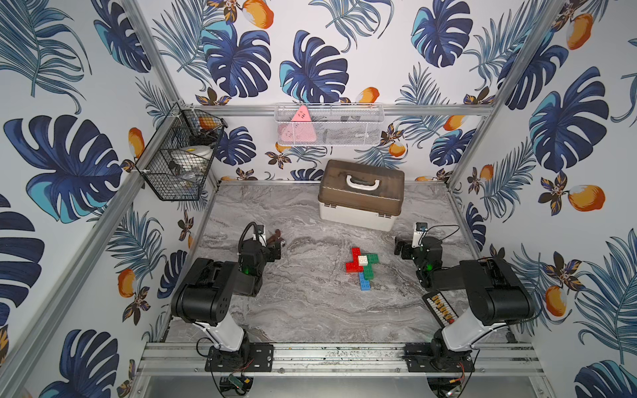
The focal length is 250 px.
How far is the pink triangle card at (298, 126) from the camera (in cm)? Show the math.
Opposite edges: (298, 109), (298, 142)
Physical span ≈ 11.8 cm
Apparent span = 142 - 109 = 33 px
Depth = focal length × physical span / apparent span = 250 × 11.8 / 33 = 89.4 cm
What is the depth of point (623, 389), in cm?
53.8
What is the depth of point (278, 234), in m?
1.039
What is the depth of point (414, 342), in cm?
79.5
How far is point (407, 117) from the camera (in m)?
1.000
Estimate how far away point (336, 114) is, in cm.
94.6
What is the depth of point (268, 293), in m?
0.891
